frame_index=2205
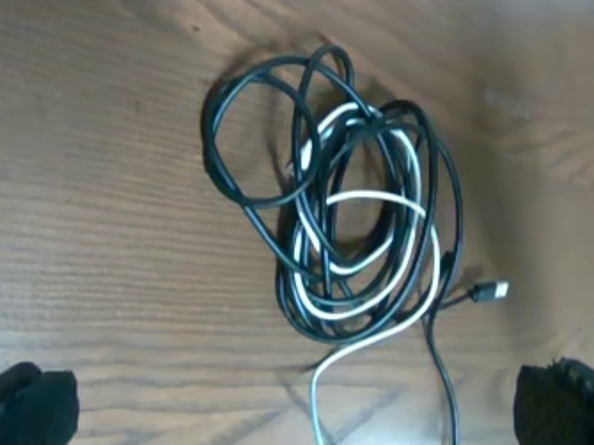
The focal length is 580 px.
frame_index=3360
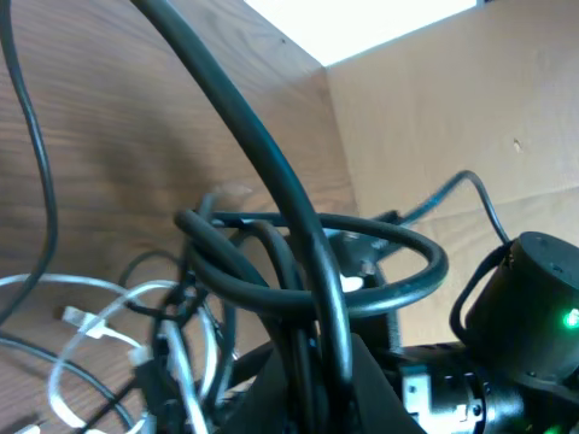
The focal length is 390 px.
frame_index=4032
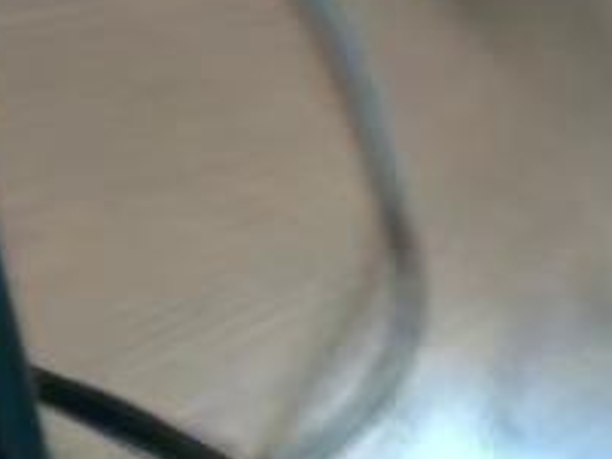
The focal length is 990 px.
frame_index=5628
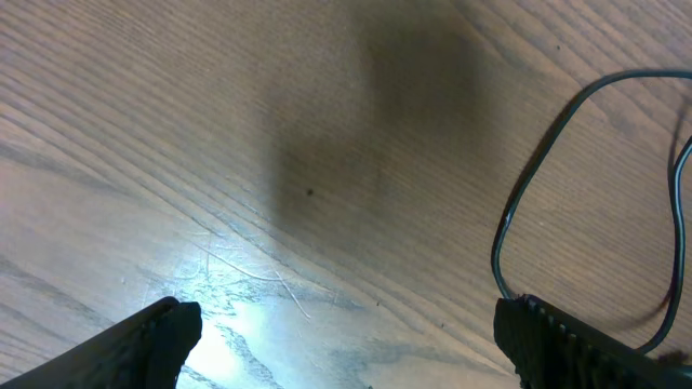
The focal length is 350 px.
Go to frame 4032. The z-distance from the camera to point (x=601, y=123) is 18.6 in.
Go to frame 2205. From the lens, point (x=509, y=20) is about 18.9 in away.
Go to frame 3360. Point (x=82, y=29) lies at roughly 13.1 in from the camera.
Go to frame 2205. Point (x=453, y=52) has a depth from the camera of 16.5 in.
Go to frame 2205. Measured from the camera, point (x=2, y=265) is 8.5 in away.
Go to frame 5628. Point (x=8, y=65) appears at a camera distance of 7.3 in.
